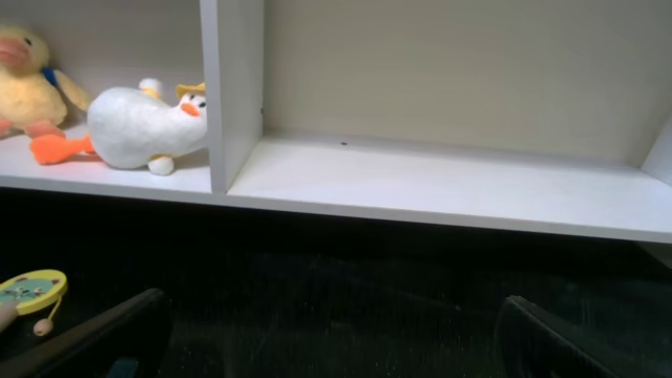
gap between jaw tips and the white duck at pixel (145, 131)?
approximately 276 mm

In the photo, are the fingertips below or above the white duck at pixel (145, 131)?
below

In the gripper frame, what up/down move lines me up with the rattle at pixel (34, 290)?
down: 133 mm

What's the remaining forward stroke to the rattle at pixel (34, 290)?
approximately 134 mm

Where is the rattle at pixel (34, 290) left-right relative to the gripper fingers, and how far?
left: 253 mm

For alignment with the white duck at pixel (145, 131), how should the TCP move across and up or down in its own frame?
left: 171 mm; down: 22 mm

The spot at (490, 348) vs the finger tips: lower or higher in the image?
lower

